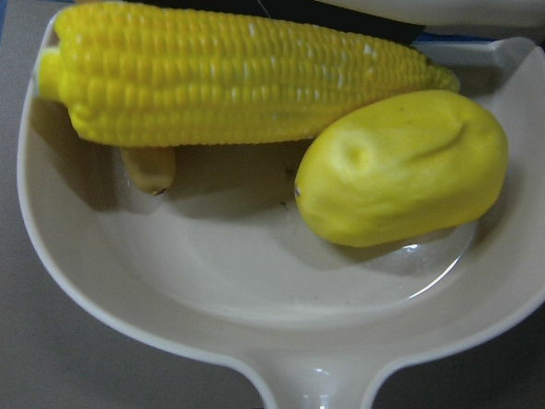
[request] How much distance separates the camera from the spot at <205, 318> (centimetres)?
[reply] 19.2
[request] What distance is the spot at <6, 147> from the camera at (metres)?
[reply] 0.227
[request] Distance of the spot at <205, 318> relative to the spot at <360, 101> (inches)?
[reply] 4.6
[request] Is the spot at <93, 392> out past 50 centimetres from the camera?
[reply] nope
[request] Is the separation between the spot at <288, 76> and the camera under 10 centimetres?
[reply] nope
